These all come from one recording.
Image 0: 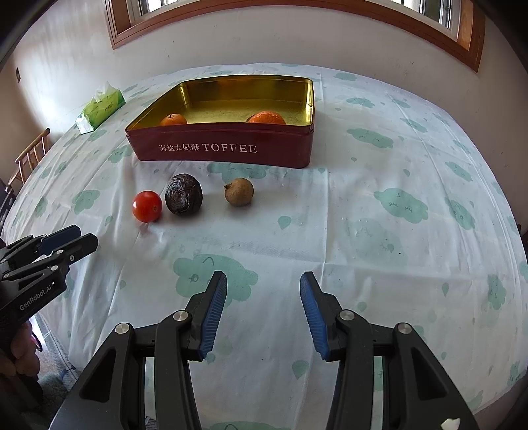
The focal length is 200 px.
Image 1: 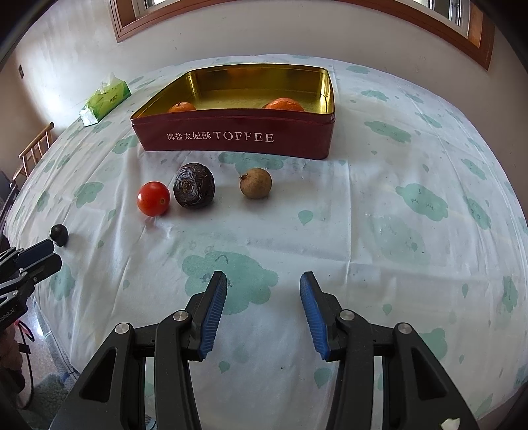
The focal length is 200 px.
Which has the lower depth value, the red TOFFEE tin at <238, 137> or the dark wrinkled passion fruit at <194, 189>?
dark wrinkled passion fruit
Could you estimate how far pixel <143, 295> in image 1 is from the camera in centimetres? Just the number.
13.0
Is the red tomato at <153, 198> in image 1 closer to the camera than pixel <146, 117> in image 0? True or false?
True.
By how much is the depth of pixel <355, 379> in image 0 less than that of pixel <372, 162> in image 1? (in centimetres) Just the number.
14.5
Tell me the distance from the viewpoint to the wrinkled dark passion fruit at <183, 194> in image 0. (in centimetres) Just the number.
16.8
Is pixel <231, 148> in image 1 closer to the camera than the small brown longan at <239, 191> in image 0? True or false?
False.
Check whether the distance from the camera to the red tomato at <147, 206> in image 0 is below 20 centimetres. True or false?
True.
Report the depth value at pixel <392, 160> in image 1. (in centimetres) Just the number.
19.0
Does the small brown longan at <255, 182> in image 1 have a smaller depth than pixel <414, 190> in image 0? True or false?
True.
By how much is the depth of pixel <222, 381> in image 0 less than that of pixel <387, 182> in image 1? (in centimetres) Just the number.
6.6
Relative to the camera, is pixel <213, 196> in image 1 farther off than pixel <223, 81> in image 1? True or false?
False.
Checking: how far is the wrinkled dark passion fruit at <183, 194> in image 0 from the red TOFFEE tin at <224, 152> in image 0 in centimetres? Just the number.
7.2
